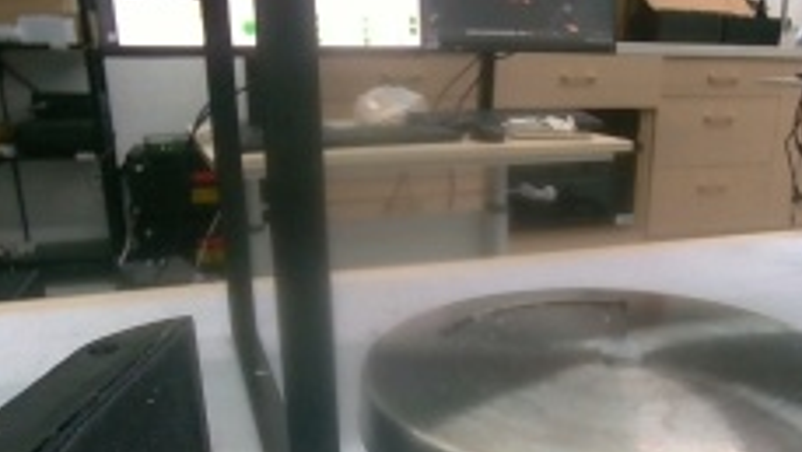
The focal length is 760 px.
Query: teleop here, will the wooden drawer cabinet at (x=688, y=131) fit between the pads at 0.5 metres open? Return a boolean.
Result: true
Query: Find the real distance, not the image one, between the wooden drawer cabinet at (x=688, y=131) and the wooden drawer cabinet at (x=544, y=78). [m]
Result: 0.650
